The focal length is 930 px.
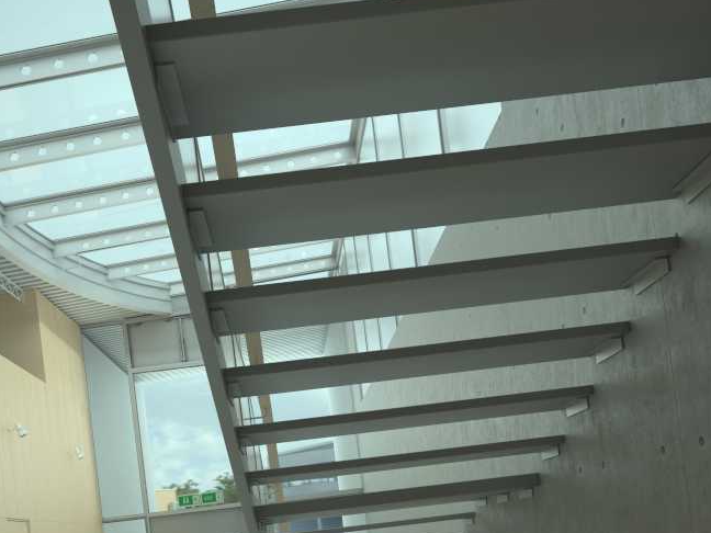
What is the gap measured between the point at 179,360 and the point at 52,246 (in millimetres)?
3911

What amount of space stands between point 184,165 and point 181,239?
60cm

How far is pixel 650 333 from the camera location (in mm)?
3405

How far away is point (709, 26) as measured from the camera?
2505 mm

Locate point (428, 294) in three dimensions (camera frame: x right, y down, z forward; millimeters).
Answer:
(248, 100, 3300)

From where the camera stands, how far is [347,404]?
55.1 feet

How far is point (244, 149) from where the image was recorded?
12.1m

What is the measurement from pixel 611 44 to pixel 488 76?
0.29 meters

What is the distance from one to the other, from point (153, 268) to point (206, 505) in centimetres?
420

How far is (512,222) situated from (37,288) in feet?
34.6

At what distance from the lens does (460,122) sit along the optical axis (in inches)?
255

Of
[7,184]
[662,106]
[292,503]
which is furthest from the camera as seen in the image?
[7,184]

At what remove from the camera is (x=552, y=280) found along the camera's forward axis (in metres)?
3.34

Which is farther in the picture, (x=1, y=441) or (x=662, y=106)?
(x=1, y=441)

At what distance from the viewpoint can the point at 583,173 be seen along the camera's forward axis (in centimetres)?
286

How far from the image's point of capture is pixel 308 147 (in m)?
12.4

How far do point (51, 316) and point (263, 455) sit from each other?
440 centimetres

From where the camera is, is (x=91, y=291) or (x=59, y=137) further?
(x=91, y=291)

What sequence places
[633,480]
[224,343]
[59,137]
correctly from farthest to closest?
[59,137]
[224,343]
[633,480]

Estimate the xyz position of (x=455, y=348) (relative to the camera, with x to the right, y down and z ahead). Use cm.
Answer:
(37, 30, 353)

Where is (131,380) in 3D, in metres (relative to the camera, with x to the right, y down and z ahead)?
(-4.01, 1.96, 16.61)

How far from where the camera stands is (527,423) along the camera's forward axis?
5.07 m

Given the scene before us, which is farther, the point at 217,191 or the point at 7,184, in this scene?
the point at 7,184
